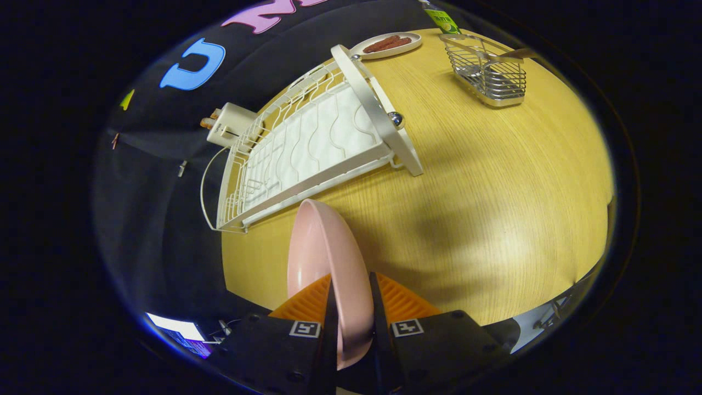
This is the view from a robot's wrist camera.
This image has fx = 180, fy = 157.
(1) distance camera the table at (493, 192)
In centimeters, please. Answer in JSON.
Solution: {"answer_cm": 12.7}
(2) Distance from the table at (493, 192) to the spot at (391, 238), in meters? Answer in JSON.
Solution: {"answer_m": 0.114}
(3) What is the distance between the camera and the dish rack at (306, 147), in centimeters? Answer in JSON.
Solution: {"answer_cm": 28.6}
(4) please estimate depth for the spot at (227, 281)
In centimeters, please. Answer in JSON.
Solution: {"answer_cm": 44.1}
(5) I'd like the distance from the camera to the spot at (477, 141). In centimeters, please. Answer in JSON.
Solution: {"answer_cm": 14.3}
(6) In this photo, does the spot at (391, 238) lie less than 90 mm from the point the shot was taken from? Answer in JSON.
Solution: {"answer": false}
